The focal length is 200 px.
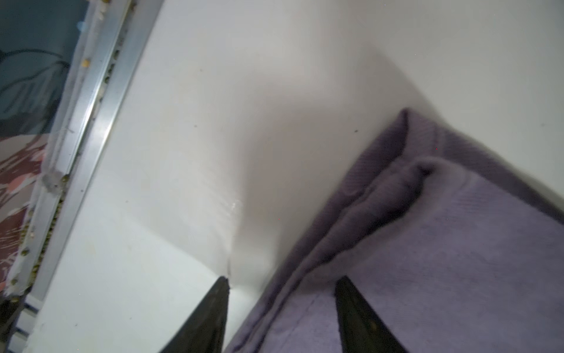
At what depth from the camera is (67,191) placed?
0.090 m

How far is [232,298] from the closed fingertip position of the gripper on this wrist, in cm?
2.5

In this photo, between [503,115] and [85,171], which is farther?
[85,171]

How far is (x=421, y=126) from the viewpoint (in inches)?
2.62

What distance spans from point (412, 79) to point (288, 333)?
0.113m

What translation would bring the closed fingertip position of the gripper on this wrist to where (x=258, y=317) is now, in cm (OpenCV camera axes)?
(-1.1, 1.7, 0.3)

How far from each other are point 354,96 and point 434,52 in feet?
0.084

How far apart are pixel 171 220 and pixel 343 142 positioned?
0.258 ft

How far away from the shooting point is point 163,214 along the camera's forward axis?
8.7cm

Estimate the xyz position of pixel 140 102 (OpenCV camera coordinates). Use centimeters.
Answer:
(-5.3, -2.5, 7.4)

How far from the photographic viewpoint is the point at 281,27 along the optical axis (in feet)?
0.207

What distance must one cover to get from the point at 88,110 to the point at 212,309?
88mm

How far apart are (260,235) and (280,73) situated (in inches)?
2.36

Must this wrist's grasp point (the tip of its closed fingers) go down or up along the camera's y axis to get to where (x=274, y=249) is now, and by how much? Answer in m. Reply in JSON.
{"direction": "up", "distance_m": 0.019}

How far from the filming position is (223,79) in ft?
0.226

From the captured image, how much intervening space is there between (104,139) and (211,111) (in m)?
0.048

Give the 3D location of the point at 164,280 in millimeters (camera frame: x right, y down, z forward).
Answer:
(-58, 50, 98)

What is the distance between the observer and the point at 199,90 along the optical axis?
0.233 feet

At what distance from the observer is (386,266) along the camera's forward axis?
0.264 ft

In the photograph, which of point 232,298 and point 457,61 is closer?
point 457,61

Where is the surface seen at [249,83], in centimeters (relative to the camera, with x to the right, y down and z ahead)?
(-1.1, -2.9, 6.8)

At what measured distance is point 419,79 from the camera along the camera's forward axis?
0.063 m

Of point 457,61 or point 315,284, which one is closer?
point 457,61

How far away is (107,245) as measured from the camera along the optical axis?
0.312 feet

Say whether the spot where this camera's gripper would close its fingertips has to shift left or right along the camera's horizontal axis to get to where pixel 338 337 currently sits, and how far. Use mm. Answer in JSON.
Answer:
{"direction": "right", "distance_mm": 28}
